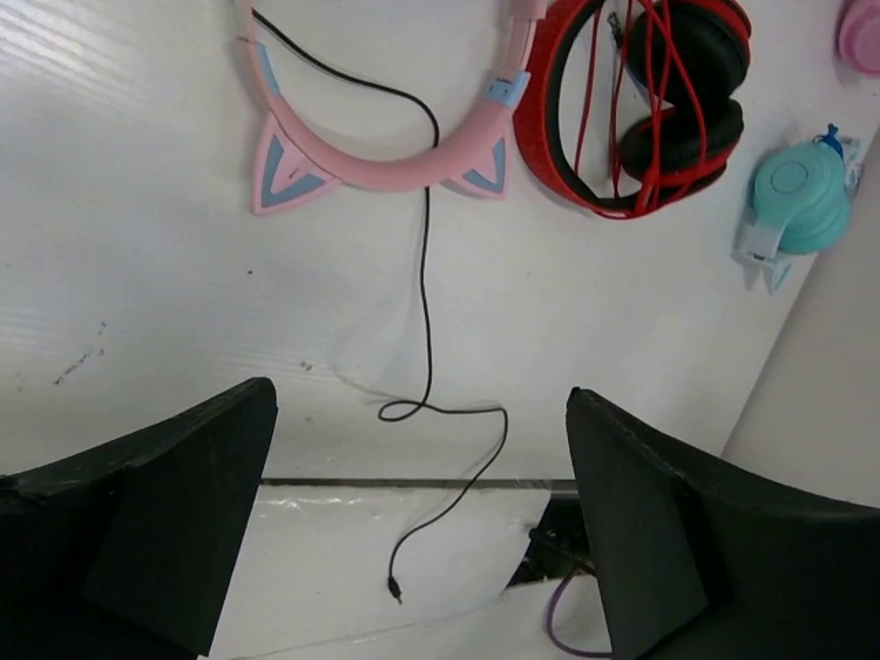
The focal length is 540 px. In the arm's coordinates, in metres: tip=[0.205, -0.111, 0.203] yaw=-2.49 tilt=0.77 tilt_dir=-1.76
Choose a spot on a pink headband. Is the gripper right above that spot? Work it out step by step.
Pink headband: pixel (297, 168)
Where the gripper would land: (221, 252)
Gap right in the picture ≈ 0.038 m
Gap up in the picture ≈ 0.044 m
Picture right, in the arm's axes = (cos(yaw), sin(yaw)) = (cos(-2.49), sin(-2.49)) = (-0.795, -0.606)
Picture up, in the arm's axes = (-sin(yaw), cos(yaw)) = (0.606, -0.795)
Move = gap right × picture right + gap up × picture up = 0.038 × (-0.795, -0.606) + 0.044 × (0.606, -0.795) = (-0.004, -0.058) m
Target = tip + move = (0.205, -0.111) + (-0.004, -0.058) = (0.201, -0.169) m
Length of the move = √((-0.004)² + (-0.058)²) = 0.058 m
Lined up (within 0.02 m)? 0.058 ≥ 0.02, so no
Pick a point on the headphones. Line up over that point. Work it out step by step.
Headphones: pixel (685, 51)
Where the gripper would land: (221, 252)
Gap right in the picture ≈ 0.300 m
Gap up in the picture ≈ 0.111 m
Picture right, in the arm's axes = (cos(yaw), sin(yaw)) = (cos(-2.49), sin(-2.49)) = (-0.795, -0.606)
Picture up, in the arm's axes = (-sin(yaw), cos(yaw)) = (0.606, -0.795)
Move = gap right × picture right + gap up × picture up = 0.300 × (-0.795, -0.606) + 0.111 × (0.606, -0.795) = (-0.171, -0.270) m
Target = tip + move = (0.205, -0.111) + (-0.171, -0.270) = (0.034, -0.381) m
Length of the move = √((-0.171)² + (-0.270)²) = 0.320 m
Lined up before moving (within 0.02 m)? 0.320 ≥ 0.02, so no
